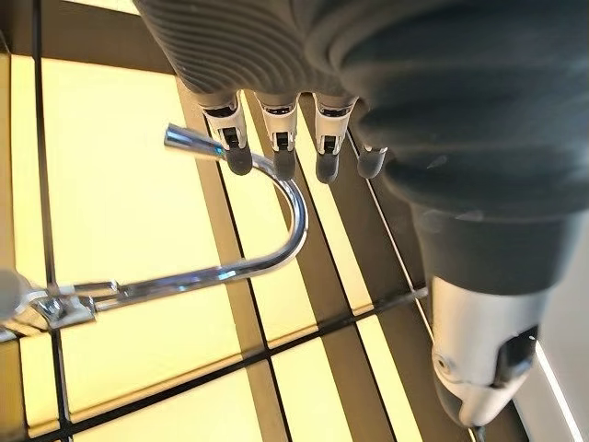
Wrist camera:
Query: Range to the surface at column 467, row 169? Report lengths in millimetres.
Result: 57 mm
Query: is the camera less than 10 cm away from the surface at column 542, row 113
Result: yep
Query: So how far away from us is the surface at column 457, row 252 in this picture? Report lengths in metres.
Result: 0.066 m
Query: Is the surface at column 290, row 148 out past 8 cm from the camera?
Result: yep
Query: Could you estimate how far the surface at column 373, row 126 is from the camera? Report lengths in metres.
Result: 0.063 m
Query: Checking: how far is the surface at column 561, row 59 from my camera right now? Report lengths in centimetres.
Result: 4.5 cm
